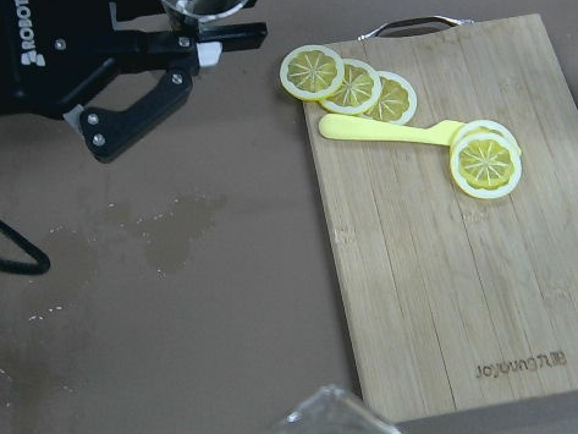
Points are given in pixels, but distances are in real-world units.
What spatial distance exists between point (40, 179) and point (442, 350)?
0.36 metres

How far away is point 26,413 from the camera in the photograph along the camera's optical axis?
432mm

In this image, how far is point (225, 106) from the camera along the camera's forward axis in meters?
0.52

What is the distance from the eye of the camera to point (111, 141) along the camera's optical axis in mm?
257

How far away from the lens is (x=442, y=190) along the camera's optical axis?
1.566ft

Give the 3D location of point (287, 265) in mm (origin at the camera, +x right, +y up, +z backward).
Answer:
(-1, -41, -472)

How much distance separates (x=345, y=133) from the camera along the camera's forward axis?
484 millimetres

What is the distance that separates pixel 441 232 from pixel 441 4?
0.798 feet

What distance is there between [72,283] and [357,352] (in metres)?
0.24

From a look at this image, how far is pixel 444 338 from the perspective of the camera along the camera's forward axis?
1.444ft

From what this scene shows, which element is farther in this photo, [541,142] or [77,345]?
[541,142]

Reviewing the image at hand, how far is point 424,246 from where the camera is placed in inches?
18.19

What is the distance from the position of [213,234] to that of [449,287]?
19.7cm

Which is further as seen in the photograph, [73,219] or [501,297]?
[73,219]

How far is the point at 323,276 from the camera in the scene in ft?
1.54

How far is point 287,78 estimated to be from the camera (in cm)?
50.4

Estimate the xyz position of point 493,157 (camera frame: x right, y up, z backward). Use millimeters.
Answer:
(171, 50, -476)

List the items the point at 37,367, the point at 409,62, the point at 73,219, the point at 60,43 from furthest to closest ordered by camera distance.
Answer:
the point at 409,62, the point at 73,219, the point at 37,367, the point at 60,43

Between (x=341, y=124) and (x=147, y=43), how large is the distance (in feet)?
0.81

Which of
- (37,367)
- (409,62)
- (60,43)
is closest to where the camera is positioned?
(60,43)

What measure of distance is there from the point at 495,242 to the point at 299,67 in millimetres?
225

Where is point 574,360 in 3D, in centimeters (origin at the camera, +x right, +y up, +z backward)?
(21.6, -10.8, -43.7)

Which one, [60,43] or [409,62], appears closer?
[60,43]
